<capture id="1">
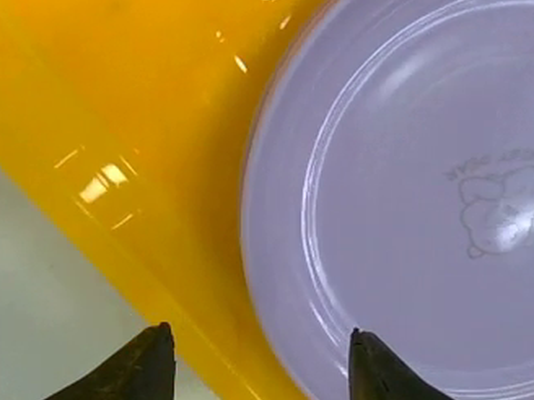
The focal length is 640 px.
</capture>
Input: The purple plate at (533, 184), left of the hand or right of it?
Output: Right.
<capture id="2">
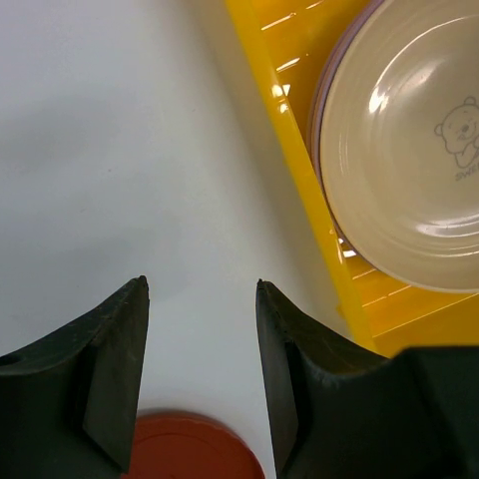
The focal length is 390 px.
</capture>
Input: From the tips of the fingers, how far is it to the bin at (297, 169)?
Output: 10.6cm.
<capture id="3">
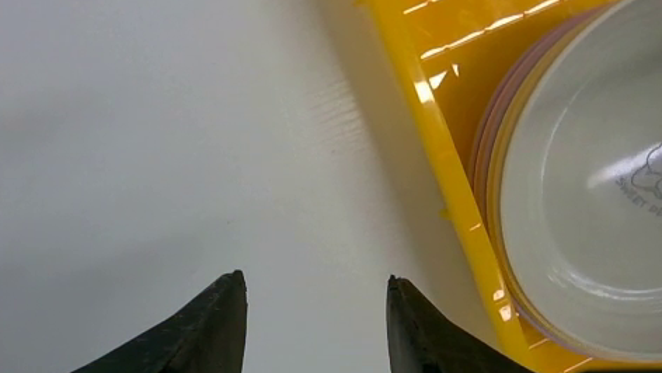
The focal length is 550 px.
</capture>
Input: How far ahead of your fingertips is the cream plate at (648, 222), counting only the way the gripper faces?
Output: 10.2cm.
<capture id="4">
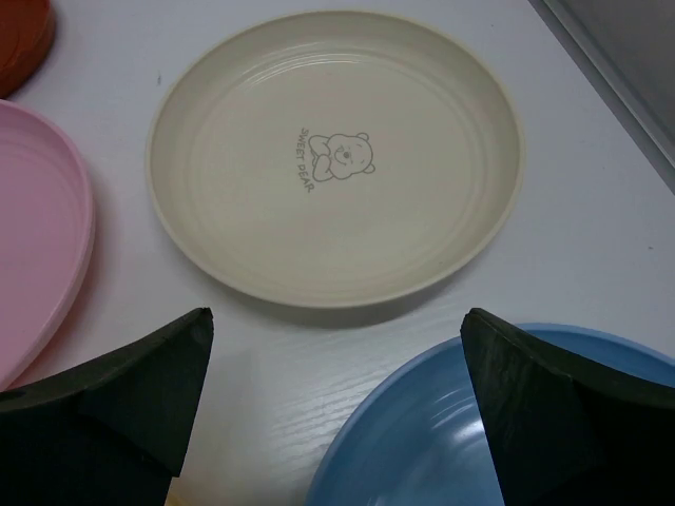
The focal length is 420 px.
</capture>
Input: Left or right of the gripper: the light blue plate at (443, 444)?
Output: Right.
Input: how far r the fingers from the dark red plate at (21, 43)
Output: 30.2cm.
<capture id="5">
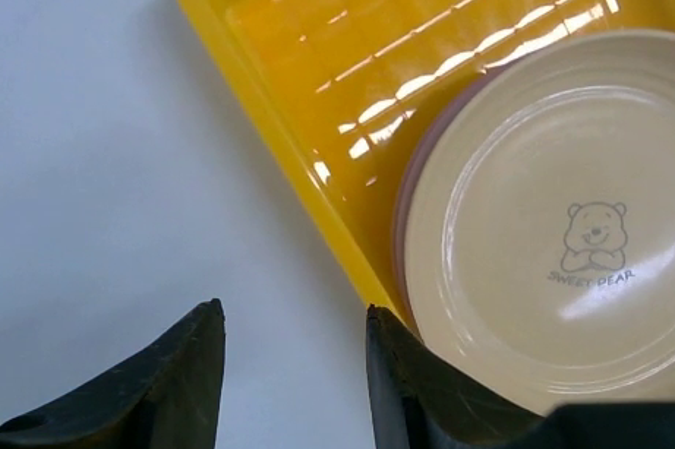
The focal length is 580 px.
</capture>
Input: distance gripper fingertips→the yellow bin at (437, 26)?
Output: 21.9cm.
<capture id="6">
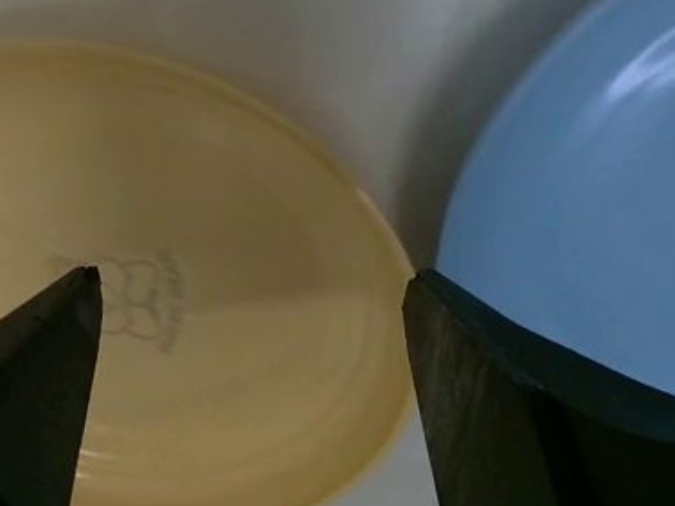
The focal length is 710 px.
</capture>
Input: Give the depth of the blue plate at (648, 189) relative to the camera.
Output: 19.2cm.
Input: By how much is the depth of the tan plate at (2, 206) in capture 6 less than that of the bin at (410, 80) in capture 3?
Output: 4.0cm.
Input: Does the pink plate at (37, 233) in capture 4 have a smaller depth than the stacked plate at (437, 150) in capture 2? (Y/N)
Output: Y.
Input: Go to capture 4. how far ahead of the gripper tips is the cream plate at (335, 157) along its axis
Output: 11.9cm.
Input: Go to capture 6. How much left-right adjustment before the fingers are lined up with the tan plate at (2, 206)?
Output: Left by 7.6cm.
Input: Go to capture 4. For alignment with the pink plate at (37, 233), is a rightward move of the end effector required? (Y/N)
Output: N.
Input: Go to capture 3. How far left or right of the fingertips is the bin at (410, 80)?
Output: Right by 3.8cm.
